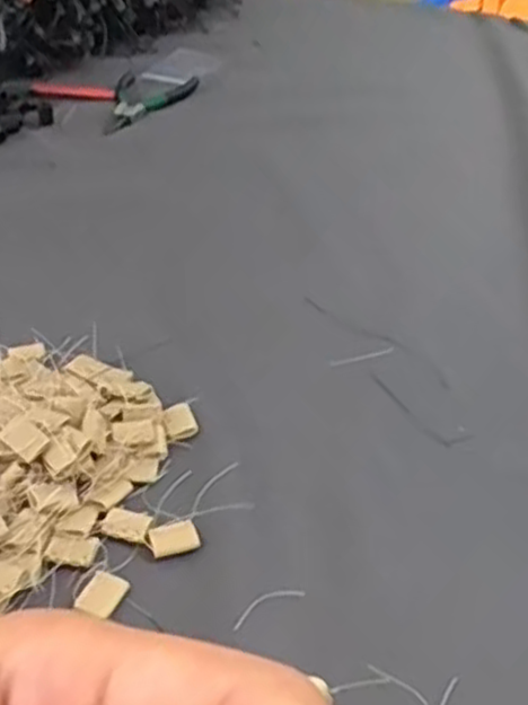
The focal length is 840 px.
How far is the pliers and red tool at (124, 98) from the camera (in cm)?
83.7
